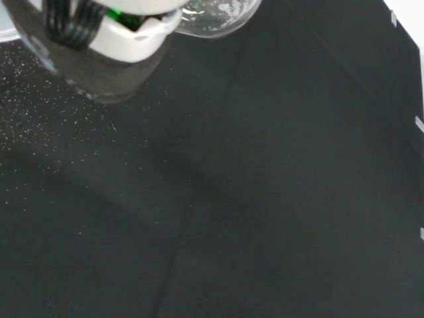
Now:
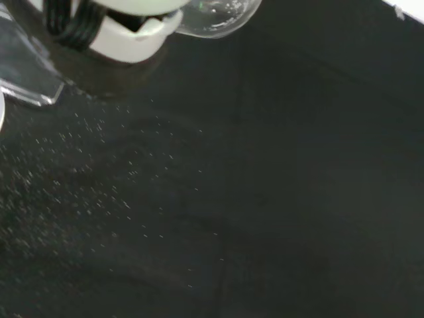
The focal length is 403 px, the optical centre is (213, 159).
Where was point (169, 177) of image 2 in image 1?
[159, 112]
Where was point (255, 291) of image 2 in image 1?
[212, 241]
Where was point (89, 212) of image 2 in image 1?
[76, 123]
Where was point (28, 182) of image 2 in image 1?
[19, 72]
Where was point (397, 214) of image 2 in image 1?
[343, 204]
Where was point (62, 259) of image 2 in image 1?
[40, 163]
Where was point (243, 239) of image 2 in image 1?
[213, 191]
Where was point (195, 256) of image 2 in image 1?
[167, 195]
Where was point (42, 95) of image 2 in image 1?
out of view
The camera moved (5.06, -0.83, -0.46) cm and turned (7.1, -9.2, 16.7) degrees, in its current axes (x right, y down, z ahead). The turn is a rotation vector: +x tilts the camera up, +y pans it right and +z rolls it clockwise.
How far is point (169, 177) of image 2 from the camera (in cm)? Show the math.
Same point in image 1: (159, 112)
Lens distortion: small
Without the rotation = (159, 112) rotated by (-7.1, 9.2, -16.7) degrees = (219, 170)
Shift in x = 219 - 169 = 50 px
Pixels from centre = 219 - 213 = 6 px
Depth = (focal length * move right - pixels from centre * move ahead) / shift = (403 * 5.06 - 6 * (-0.46)) / 50 = (2039.18 - (-2.76)) / 50 = 2041.94 / 50 = 40.8 cm
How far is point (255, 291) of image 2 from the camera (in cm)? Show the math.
Same point in image 1: (212, 241)
Lens distortion: small
Without the rotation = (212, 241) rotated by (-7.1, 9.2, -16.7) degrees = (310, 283)
Shift in x = 310 - 255 = 55 px
Pixels from centre = 310 - 213 = 97 px
Depth = (focal length * move right - pixels from centre * move ahead) / shift = (403 * 5.06 - 97 * (-0.46)) / 55 = (2039.18 - (-44.62)) / 55 = 2083.8 / 55 = 37.9 cm
